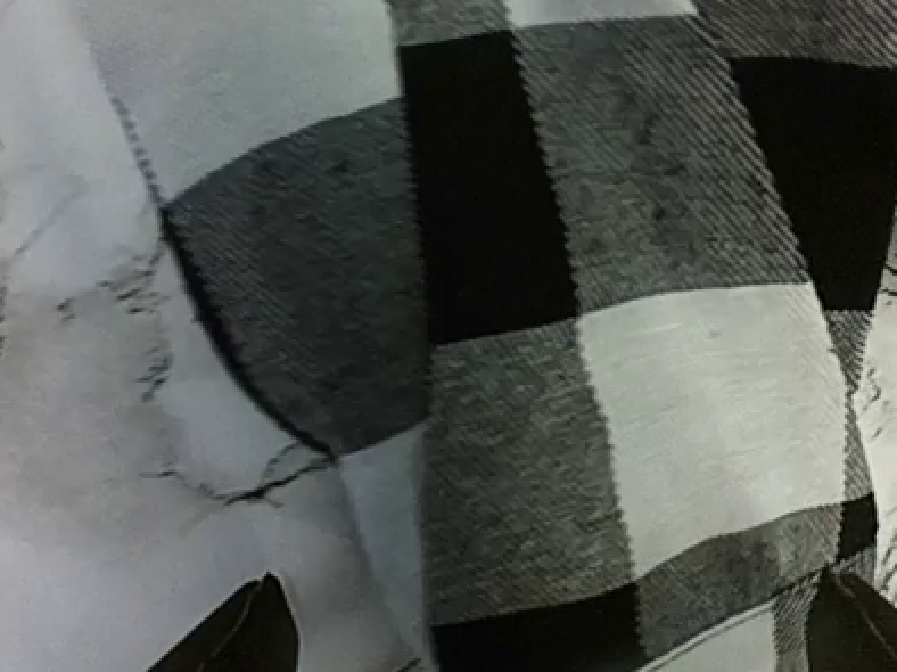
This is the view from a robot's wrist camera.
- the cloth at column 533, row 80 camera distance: 10.0 centimeters
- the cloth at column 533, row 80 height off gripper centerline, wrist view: 6.3 centimeters up
